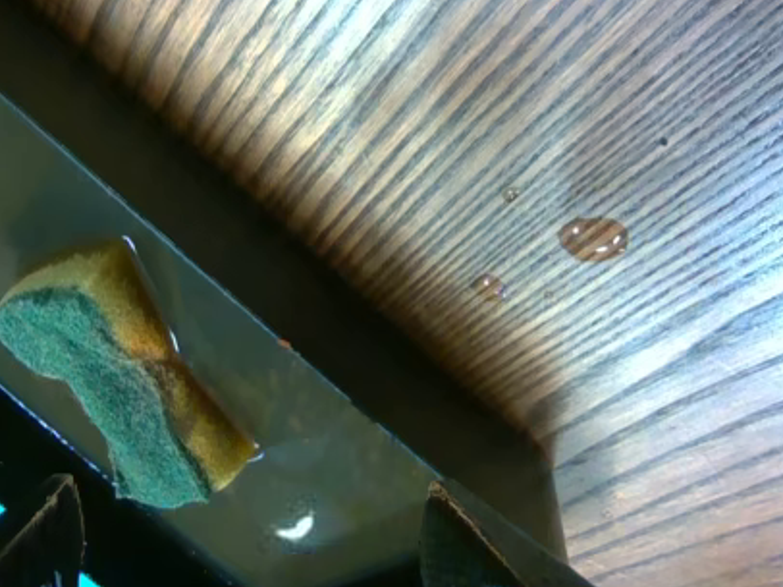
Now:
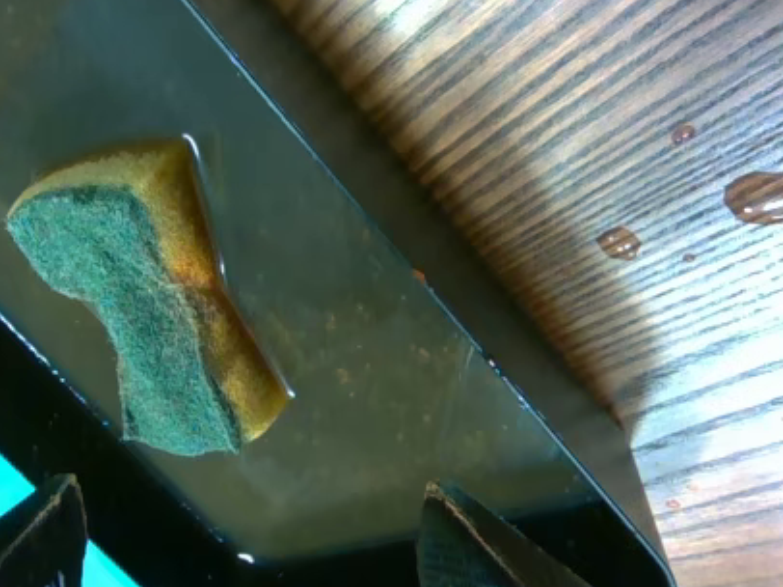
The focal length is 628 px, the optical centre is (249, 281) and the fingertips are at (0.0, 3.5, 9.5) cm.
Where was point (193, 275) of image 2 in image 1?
[148, 350]
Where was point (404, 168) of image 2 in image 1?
[299, 246]
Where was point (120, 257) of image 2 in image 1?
[80, 344]
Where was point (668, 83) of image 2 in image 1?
[486, 155]
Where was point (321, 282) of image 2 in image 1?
[255, 345]
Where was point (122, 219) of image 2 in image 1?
[74, 313]
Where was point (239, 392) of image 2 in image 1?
[204, 447]
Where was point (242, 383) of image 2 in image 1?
[205, 439]
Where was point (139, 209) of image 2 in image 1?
[88, 303]
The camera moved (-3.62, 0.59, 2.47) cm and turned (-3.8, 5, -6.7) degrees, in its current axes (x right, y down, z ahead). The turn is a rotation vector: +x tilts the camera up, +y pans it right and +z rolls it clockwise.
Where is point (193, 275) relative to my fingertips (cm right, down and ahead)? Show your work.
Same point in image 1: (148, 350)
Lens distortion: small
With the camera's turn undone = (148, 350) rotated by (3.8, -5, 6.7) degrees = (86, 293)
Disparity in x = 86 - 193 = -107 px
Pixels from centre = 86 - 249 = -163 px
Depth = (focal length · move right - pixels from centre · move ahead) / disparity = (628 · (-3.62) - (-163) · 2.47) / (-107) = (-2273.36 - (-402.61)) / (-107) = -1870.75 / (-107) = 17.5 cm
Right of the camera = (x - centre x) · depth / focal length = (193 - 249) · 17.5 / 628 = -1.6 cm
Down from the camera = (y - centre y) · depth / focal length = (275 - 281) · 17.5 / 628 = -0.2 cm
From the fingertips = (right, down, depth) - fingertips = (-1.6, -0.2, 17.5) - (0.0, 3.5, 9.5) = (-1.6, -3.7, 8.0) cm
If I closed now, would that point be between the fingertips? no
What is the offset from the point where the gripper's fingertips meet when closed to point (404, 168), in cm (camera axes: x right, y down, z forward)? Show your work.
Same point in image 1: (299, 246)
Lens distortion: small
With the camera's turn undone = (299, 246) rotated by (3.8, -5, 6.7) degrees = (251, 207)
Disparity in x = 251 - 404 = -153 px
Pixels from centre = 251 - 249 = 2 px
Depth = (focal length · move right - pixels from centre · move ahead) / disparity = (628 · (-3.62) - 2 · 2.47) / (-153) = (-2273.36 - 4.94) / (-153) = -2278.3 / (-153) = 14.9 cm
Right of the camera = (x - centre x) · depth / focal length = (404 - 249) · 14.9 / 628 = 3.7 cm
Down from the camera = (y - centre y) · depth / focal length = (168 - 281) · 14.9 / 628 = -2.7 cm
From the fingertips = (right, down, depth) - fingertips = (3.7, -2.7, 14.9) - (0.0, 3.5, 9.5) = (3.7, -6.2, 5.4) cm
If I closed now, would that point be between the fingertips? no
